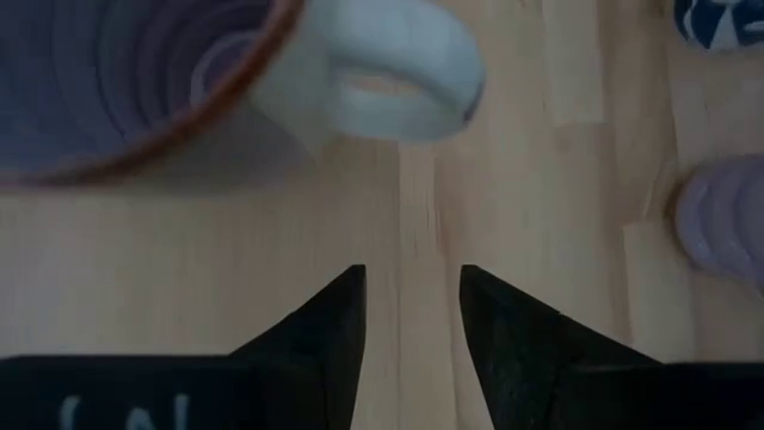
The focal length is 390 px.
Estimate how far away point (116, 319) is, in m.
0.147
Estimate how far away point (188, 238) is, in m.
0.148
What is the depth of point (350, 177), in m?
0.149
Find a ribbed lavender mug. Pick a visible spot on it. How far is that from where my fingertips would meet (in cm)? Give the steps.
Where the fingertips would meet: pixel (420, 286), depth ≈ 11.0 cm
Ribbed lavender mug: pixel (720, 208), depth ≈ 24.1 cm
Forward = object depth - fingertip depth = 24.1 - 11.0 = 13.1 cm
Right of the fingertips ≈ 20.1 cm
Down from the fingertips ≈ -2.5 cm
Total distance = √(forward² + right² + down²) = √(13.1² + 20.1² + (-2.5)²) = 24.1 cm
